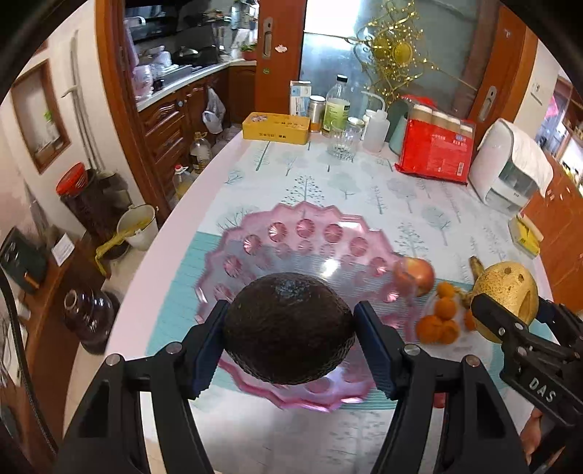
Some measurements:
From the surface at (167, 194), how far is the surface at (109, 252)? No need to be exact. 54 centimeters
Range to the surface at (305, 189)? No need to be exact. 46 centimeters
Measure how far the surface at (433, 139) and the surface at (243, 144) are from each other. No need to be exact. 52 centimeters
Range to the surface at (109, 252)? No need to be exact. 104 centimeters
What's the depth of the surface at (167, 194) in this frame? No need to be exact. 130 centimeters
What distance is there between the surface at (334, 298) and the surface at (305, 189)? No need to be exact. 38 centimeters
